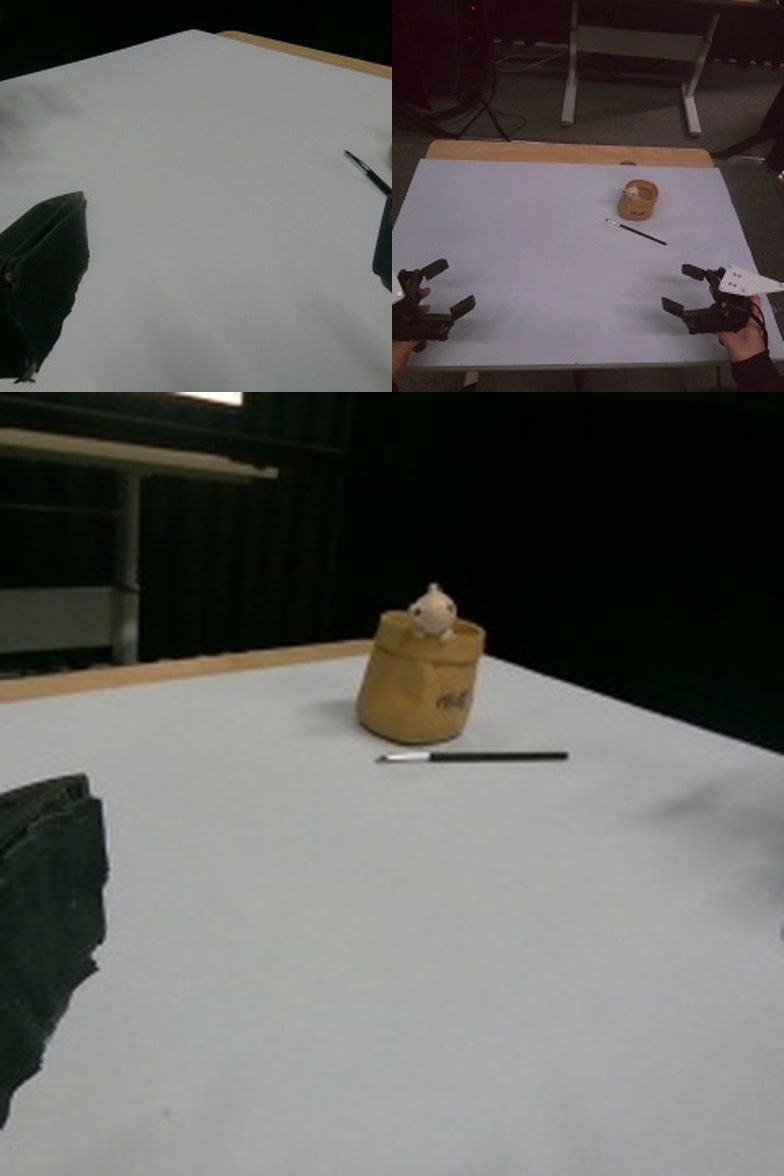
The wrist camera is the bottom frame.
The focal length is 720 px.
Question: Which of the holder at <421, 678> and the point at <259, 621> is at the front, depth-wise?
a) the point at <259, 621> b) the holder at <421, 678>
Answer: b

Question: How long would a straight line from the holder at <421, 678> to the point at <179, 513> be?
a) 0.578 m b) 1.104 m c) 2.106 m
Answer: c

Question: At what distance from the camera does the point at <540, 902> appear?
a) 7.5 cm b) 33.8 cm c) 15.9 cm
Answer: b

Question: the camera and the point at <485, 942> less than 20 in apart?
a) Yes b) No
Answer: a

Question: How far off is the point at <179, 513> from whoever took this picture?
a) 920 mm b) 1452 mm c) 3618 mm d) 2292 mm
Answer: d

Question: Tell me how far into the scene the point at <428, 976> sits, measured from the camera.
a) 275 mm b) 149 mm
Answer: a

